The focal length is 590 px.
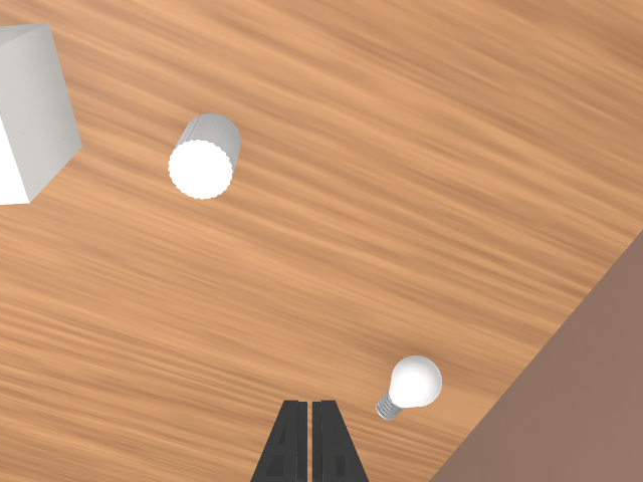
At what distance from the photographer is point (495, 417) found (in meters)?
0.719

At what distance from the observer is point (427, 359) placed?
0.303 m

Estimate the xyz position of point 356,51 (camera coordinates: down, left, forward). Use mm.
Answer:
(-75, -14, 234)

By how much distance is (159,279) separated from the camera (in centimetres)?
28.8

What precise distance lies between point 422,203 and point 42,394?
0.236 metres

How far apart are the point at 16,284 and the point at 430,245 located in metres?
0.205

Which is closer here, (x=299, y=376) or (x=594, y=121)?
(x=594, y=121)

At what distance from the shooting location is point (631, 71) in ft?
0.786

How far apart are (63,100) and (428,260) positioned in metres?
0.176

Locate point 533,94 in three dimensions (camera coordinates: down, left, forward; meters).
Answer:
(-0.060, -0.087, 0.244)

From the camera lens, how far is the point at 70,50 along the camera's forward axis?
0.232 meters

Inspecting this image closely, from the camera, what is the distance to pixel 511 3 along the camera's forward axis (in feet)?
0.740

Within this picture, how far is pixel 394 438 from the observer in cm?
34.6

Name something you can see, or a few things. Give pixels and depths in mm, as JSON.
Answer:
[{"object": "bulb", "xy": [410, 386], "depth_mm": 294}, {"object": "cap", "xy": [205, 156], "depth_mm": 221}]

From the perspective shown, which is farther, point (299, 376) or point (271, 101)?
point (299, 376)

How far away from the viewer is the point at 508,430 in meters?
0.688

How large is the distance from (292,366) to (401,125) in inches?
5.65
